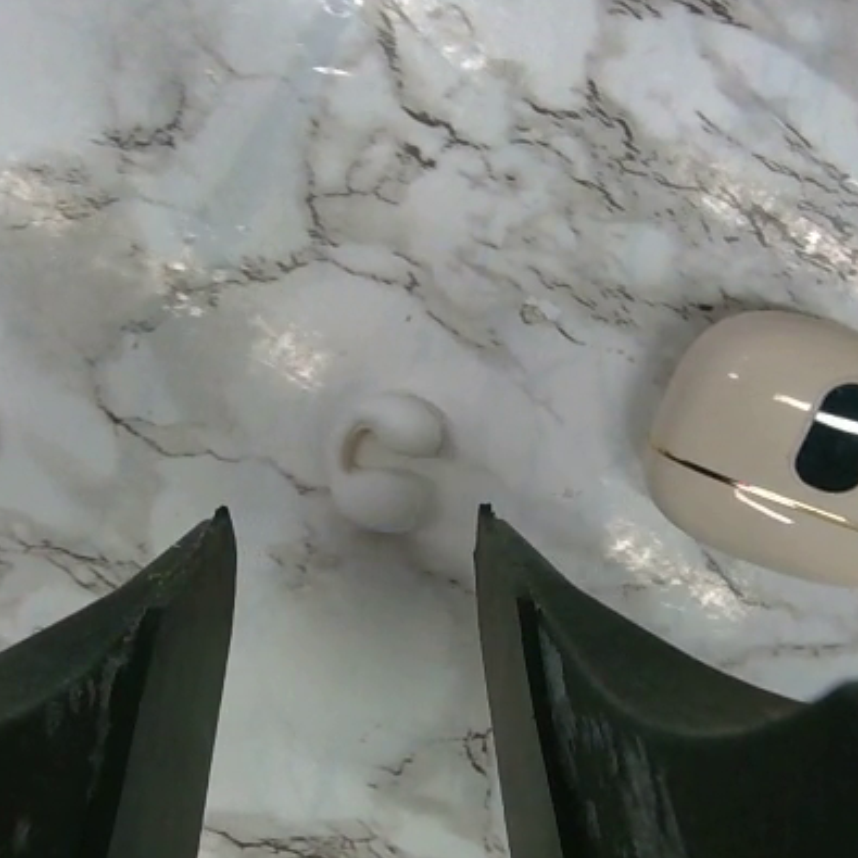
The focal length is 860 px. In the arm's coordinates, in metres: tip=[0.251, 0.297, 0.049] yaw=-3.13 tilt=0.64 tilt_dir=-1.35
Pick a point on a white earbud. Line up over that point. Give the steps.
White earbud: at (379, 498)
Going straight down, the gripper lands at: (383, 481)
Error right in the image ≈ -0.001 m
Error up in the image ≈ -0.003 m
Image right, in the arm's axes = (cos(yaw), sin(yaw)) = (cos(-3.13), sin(-3.13)) = (-1.000, -0.012)
Image up, in the arm's axes = (-sin(yaw), cos(yaw)) = (0.012, -1.000)
Move = error right * image right + error up * image up = -0.001 * (-1.000, -0.012) + (-0.003) * (0.012, -1.000) = (0.001, 0.003) m
New position = tip + move = (0.251, 0.297) + (0.001, 0.003) = (0.252, 0.300) m
Length of the move = sqrt(0.001^2 + 0.003^2) = 0.003 m
Lined up to begin with (within 0.02 m)? 0.003 < 0.02, so yes
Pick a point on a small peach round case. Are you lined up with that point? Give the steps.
Small peach round case: at (813, 450)
Going straight down, the gripper lands at: (383, 481)
Error right in the image ≈ 0.077 m
Error up in the image ≈ 0.016 m
Image right, in the arm's axes = (cos(yaw), sin(yaw)) = (cos(-3.13), sin(-3.13)) = (-1.000, -0.012)
Image up, in the arm's axes = (-sin(yaw), cos(yaw)) = (0.012, -1.000)
Move = error right * image right + error up * image up = 0.077 * (-1.000, -0.012) + 0.016 * (0.012, -1.000) = (-0.077, -0.017) m
New position = tip + move = (0.251, 0.297) + (-0.077, -0.017) = (0.174, 0.280) m
Length of the move = sqrt((-0.077)^2 + (-0.017)^2) = 0.079 m
Lined up (within 0.02 m)? 0.079 >= 0.02, so no
